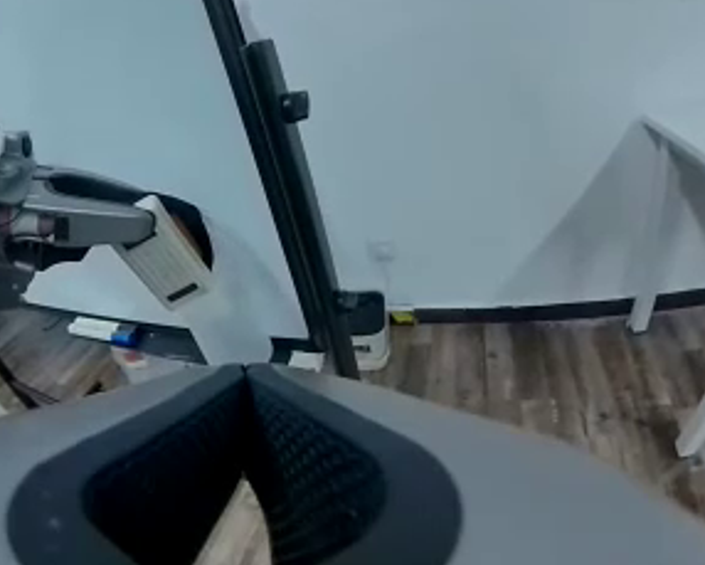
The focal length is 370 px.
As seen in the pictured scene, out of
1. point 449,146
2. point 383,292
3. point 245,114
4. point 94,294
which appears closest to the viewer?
point 245,114

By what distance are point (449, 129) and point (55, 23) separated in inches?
42.38

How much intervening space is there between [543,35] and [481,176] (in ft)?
1.501

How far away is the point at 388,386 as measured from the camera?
1.424 metres

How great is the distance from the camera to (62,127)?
0.995 feet

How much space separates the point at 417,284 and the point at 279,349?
1.123 meters

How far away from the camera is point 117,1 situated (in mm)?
214

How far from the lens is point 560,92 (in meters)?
0.986

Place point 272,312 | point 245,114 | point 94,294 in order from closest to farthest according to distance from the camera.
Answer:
point 245,114 < point 272,312 < point 94,294

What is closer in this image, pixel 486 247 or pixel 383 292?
pixel 486 247

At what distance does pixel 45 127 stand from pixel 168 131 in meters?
0.187

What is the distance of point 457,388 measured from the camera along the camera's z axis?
1.381 m

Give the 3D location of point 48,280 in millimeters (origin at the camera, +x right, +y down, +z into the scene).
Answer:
(-502, 22, 497)

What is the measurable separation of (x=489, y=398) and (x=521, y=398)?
0.107 meters

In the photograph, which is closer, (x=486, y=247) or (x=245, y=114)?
(x=245, y=114)

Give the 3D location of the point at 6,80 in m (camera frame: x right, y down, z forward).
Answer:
(-0.406, -0.227, 0.271)

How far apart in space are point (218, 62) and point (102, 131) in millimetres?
163

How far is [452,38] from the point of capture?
92.6cm

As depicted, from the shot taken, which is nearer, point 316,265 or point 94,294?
point 316,265

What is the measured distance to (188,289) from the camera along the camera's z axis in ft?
1.069

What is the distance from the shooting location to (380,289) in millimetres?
1547

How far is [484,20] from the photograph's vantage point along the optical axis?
88.8cm

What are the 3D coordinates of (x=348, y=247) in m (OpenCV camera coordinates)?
(-0.011, -0.129, 1.433)
